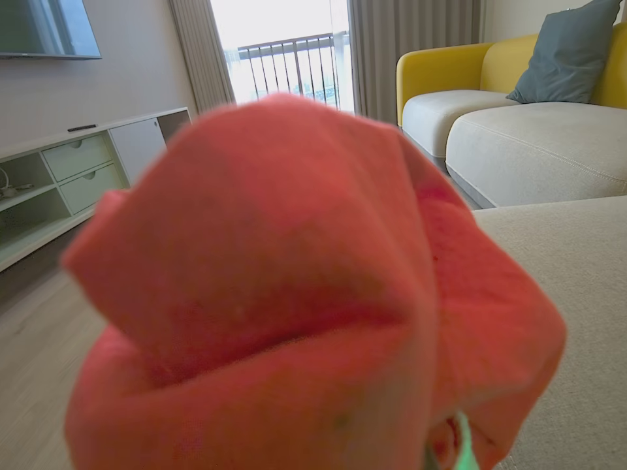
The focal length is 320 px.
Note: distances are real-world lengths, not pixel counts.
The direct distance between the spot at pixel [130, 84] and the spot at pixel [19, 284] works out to 1.64 m.
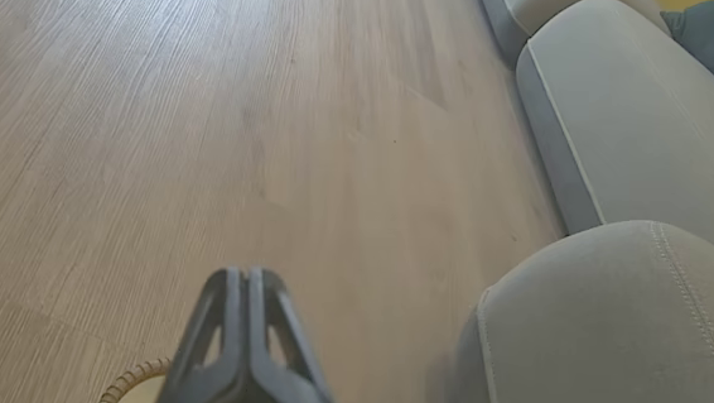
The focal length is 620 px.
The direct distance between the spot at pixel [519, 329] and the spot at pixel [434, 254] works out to 0.32 m.
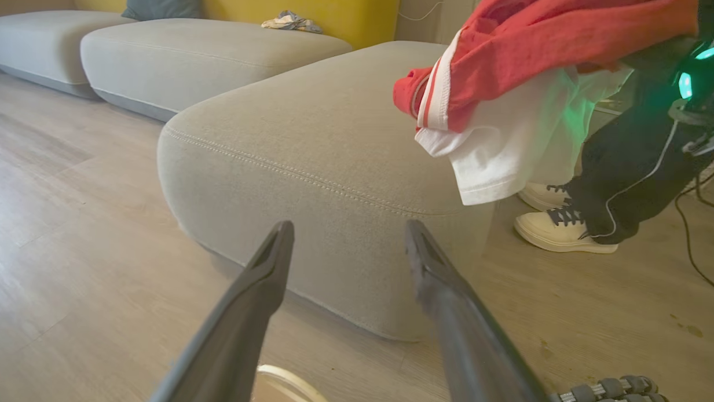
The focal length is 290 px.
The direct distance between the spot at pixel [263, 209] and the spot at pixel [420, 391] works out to 0.40 m.
